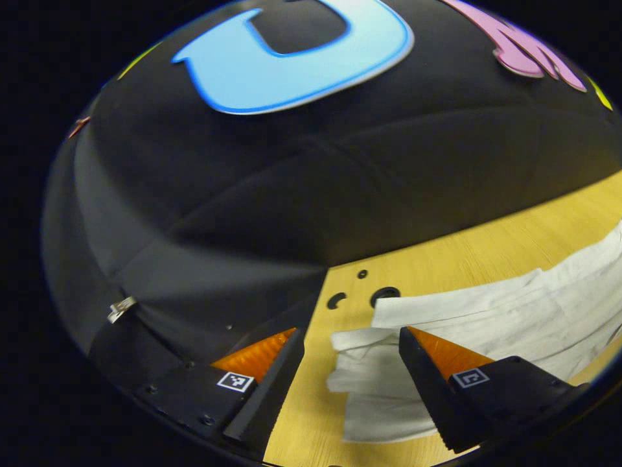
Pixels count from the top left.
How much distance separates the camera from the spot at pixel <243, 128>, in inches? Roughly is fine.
Around 9 in.
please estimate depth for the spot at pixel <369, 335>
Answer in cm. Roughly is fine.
Around 20 cm.
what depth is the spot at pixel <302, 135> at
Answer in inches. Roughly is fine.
Around 9 in.
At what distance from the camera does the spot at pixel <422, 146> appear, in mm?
Around 212 mm.
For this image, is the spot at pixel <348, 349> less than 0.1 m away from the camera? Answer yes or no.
No.
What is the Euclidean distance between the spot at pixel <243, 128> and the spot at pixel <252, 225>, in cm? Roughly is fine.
Around 18 cm.
